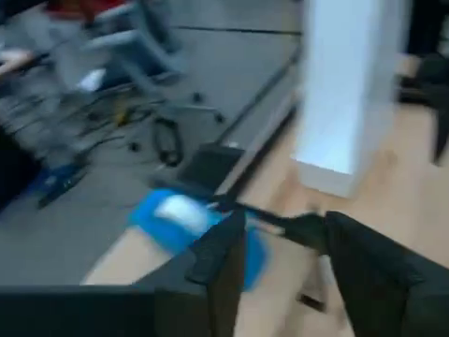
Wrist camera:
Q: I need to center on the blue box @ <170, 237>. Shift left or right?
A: left
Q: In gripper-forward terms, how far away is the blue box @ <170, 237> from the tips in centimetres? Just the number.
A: 12.7
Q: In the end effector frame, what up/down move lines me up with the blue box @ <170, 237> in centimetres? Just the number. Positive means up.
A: -8.6
